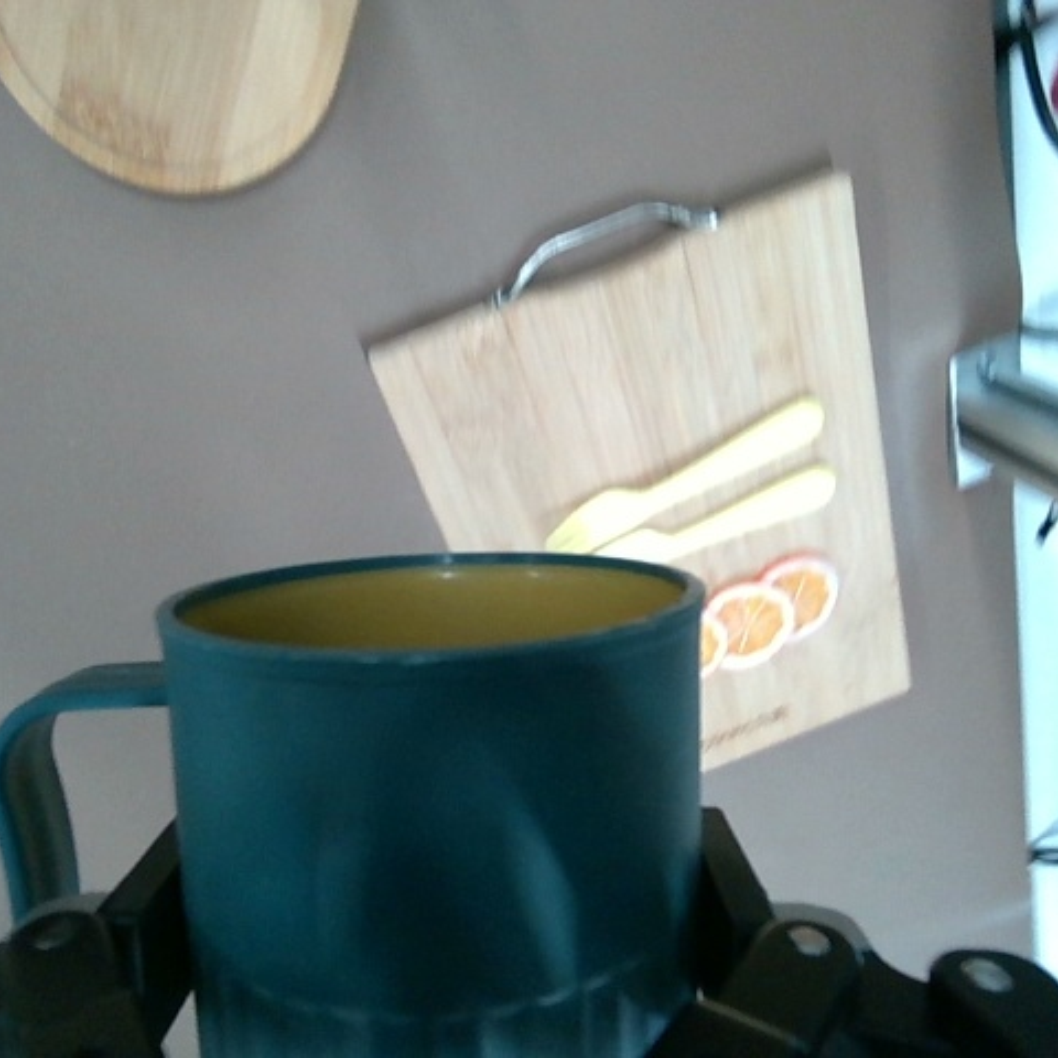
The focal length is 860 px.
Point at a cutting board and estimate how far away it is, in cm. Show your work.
Pixel: (181, 98)
Endpoints: (14, 96), (331, 96)
Apparent span = 331 - 14 = 317 px
True span ~ 12.0 cm
Distance = focal length * true span / apparent span = 860 * 12.0 / 317 = 32.6 cm
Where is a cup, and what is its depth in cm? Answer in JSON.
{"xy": [437, 750], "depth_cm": 9.1}
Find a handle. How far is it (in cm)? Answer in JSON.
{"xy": [25, 794], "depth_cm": 13.9}
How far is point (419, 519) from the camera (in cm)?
44.8
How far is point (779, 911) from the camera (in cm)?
12.1
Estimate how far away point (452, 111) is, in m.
0.363
